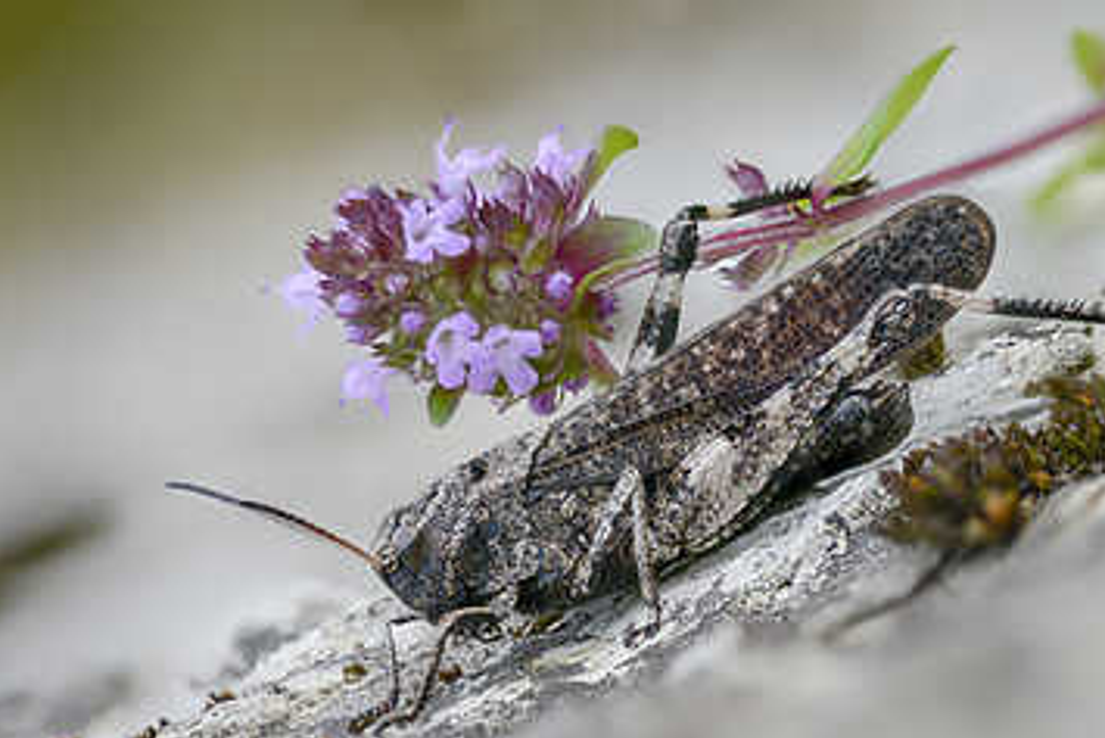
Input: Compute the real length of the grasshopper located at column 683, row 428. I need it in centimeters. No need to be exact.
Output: 3 centimetres
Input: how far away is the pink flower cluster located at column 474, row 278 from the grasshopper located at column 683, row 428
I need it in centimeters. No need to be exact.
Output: 1 centimetre
